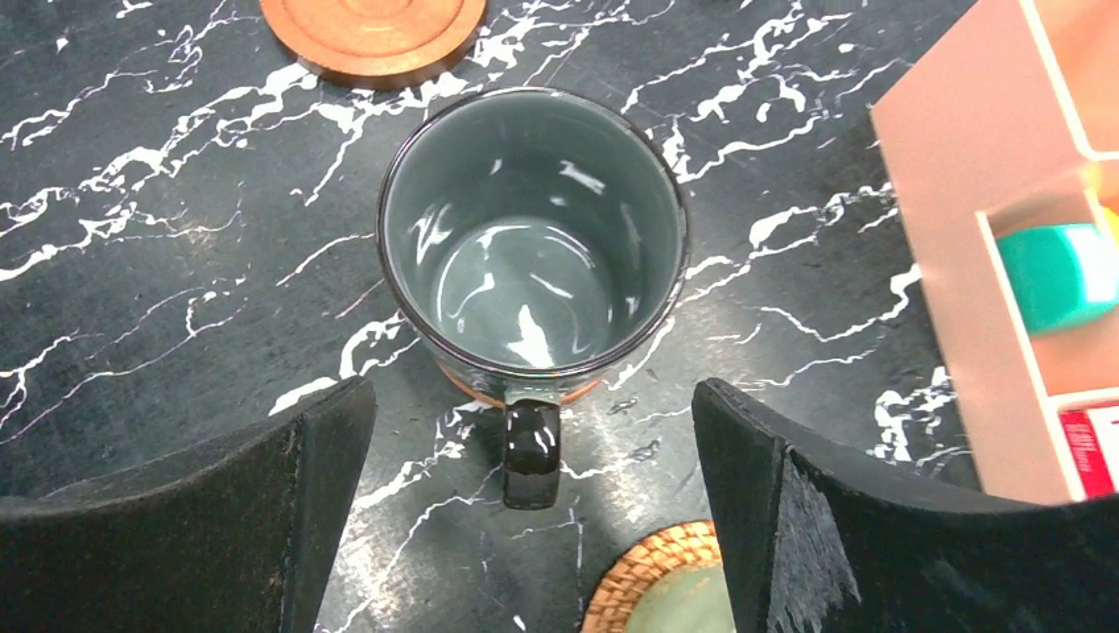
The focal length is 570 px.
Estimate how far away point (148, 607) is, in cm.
6.7
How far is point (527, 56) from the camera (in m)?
0.29
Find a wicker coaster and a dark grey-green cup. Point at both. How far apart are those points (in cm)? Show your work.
Wicker coaster: pixel (681, 546), depth ≈ 23.0 cm
Dark grey-green cup: pixel (533, 216), depth ≈ 23.9 cm
Gap in the image plane ≈ 14.7 cm
Depth gap = 23.9 − 23.0 = 0.9 cm
Straight-line distance = √(gap in the image plane² + depth gap²) = √(14.7² + 0.9²) = 14.7 cm
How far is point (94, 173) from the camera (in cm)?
24.9
